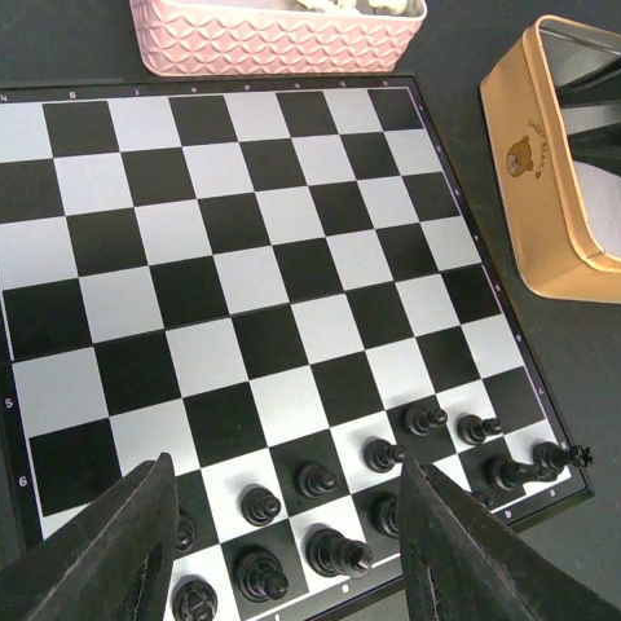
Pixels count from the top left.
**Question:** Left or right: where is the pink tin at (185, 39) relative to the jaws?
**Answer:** left

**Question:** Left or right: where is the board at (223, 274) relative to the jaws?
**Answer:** left

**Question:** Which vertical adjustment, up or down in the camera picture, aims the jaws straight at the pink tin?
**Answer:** up

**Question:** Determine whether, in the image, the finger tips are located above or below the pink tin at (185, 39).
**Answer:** below

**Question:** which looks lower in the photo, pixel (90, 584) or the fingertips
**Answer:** pixel (90, 584)

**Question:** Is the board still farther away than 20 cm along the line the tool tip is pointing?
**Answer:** no

